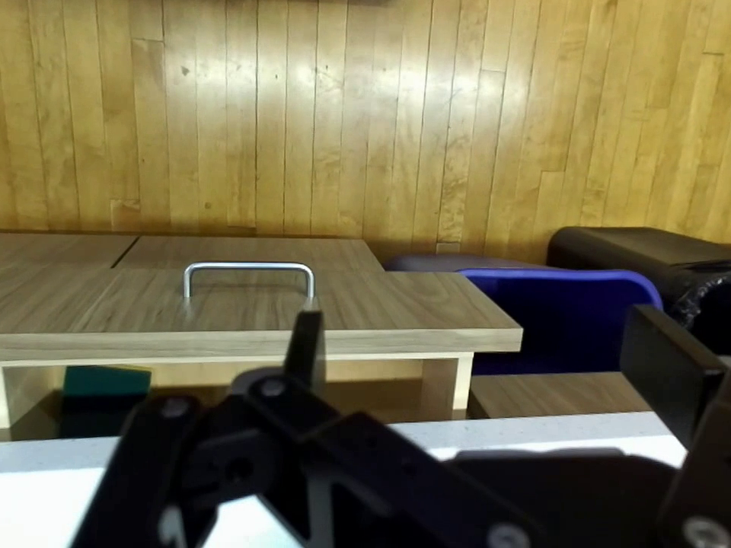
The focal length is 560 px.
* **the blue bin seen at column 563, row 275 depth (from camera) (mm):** 827
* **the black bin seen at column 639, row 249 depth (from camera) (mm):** 1058
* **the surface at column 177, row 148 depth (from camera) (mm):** 1077
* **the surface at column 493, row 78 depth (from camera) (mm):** 1153
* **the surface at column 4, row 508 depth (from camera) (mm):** 361
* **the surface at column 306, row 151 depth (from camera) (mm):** 1127
